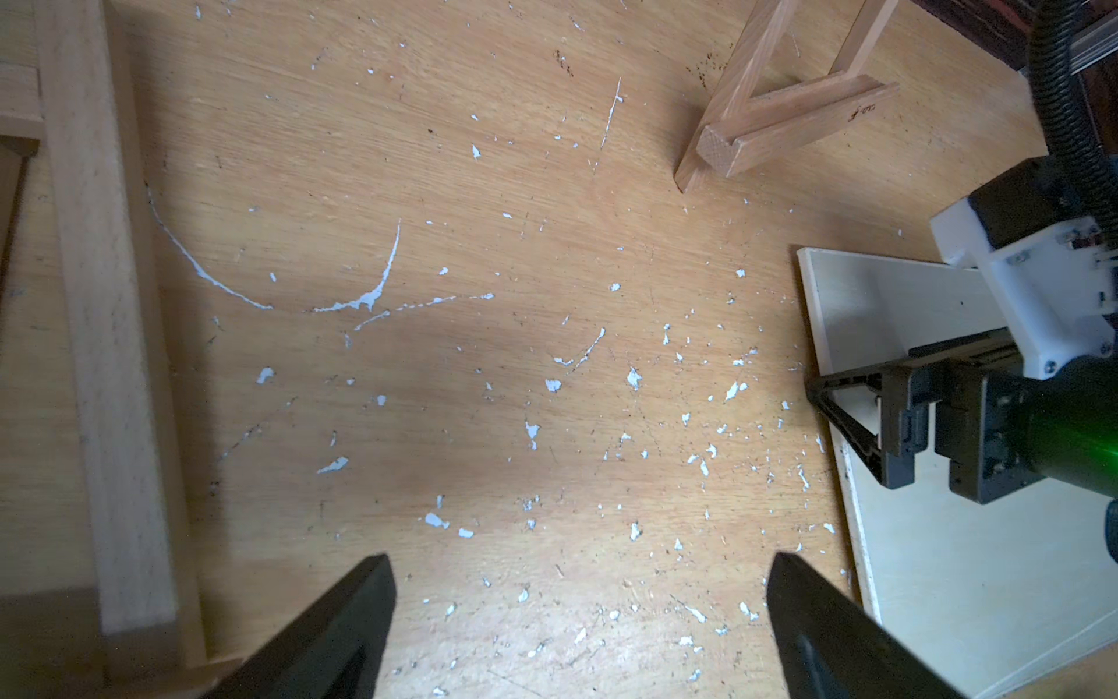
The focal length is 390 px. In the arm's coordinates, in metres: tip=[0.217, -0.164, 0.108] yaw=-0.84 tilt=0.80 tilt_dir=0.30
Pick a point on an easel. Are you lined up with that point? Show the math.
Easel: pixel (751, 129)
Going straight down, the gripper lands at: (487, 516)
Gap right in the image ≈ 0.138 m
Gap up in the image ≈ 0.207 m
Image right, in the arm's axes = (cos(yaw), sin(yaw)) = (cos(-0.84), sin(-0.84)) = (0.667, -0.745)
Image up, in the arm's axes = (-sin(yaw), cos(yaw)) = (0.745, 0.667)
Move = gap right × image right + gap up × image up = 0.138 × (0.667, -0.745) + 0.207 × (0.745, 0.667) = (0.246, 0.035) m
Goal = tip + move = (0.217, -0.164) + (0.246, 0.035) = (0.463, -0.129) m
Length of the move = √(0.246² + 0.035²) = 0.248 m
Lined up (within 0.02 m)? 0.248 ≥ 0.02, so no
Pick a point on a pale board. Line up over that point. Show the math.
Pale board: pixel (991, 583)
Going straight down, the gripper lands at: (487, 516)
Gap right in the image ≈ 0.394 m
Gap up in the image ≈ -0.065 m
Image right, in the arm's axes = (cos(yaw), sin(yaw)) = (cos(-0.84), sin(-0.84)) = (0.667, -0.745)
Image up, in the arm's axes = (-sin(yaw), cos(yaw)) = (0.745, 0.667)
Move = gap right × image right + gap up × image up = 0.394 × (0.667, -0.745) + (-0.065) × (0.745, 0.667) = (0.214, -0.337) m
Goal = tip + move = (0.217, -0.164) + (0.214, -0.337) = (0.431, -0.501) m
Length of the move = √(0.214² + (-0.337)²) = 0.399 m
Lined up already (within 0.02 m)? 0.399 ≥ 0.02, so no
